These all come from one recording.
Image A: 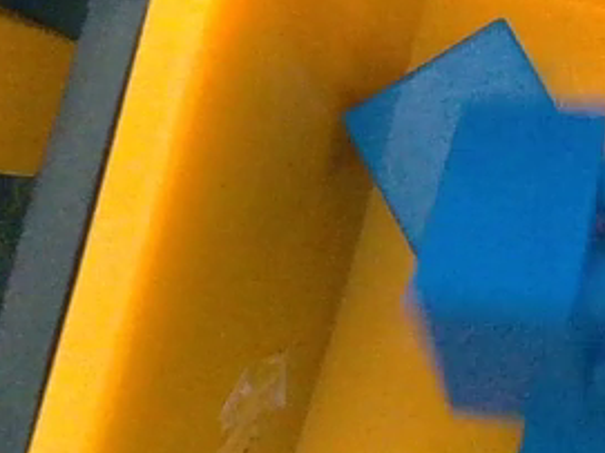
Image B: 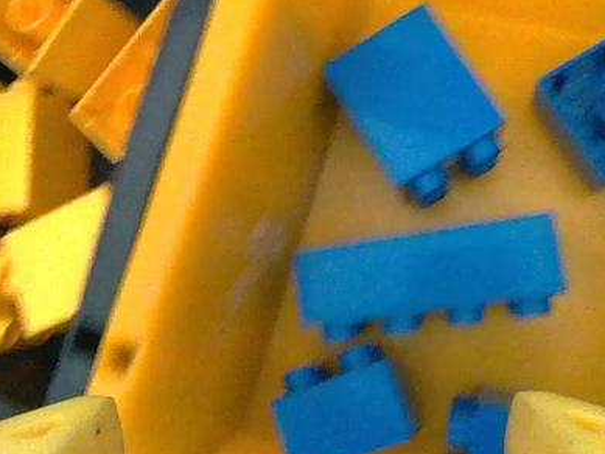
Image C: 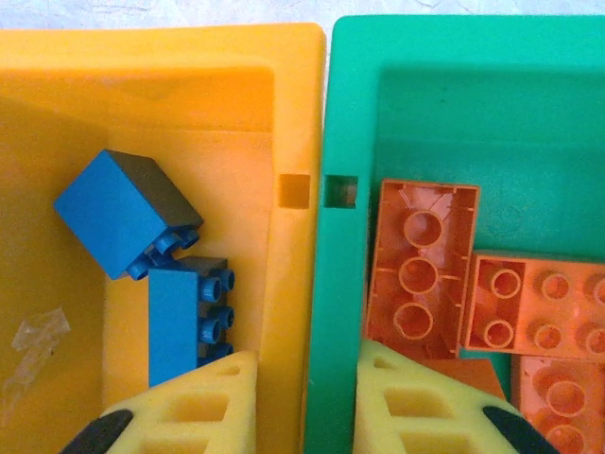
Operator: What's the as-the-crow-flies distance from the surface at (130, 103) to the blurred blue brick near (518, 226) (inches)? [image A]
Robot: 2.4 in
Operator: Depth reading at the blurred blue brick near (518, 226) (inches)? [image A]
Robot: 5.2 in
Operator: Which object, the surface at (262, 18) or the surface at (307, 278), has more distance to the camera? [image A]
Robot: the surface at (307, 278)
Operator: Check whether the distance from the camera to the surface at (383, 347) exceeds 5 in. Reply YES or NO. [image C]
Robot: NO
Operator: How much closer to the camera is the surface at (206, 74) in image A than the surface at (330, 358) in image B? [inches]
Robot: 3.0 in
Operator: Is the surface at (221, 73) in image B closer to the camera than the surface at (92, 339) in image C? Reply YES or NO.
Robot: YES
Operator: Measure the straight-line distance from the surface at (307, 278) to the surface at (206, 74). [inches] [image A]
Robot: 2.3 in
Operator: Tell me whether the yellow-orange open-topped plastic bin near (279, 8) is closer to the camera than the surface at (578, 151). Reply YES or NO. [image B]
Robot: YES
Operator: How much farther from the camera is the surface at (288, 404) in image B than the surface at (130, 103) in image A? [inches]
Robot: 1.8 in
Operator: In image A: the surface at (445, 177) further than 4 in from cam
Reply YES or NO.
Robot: YES
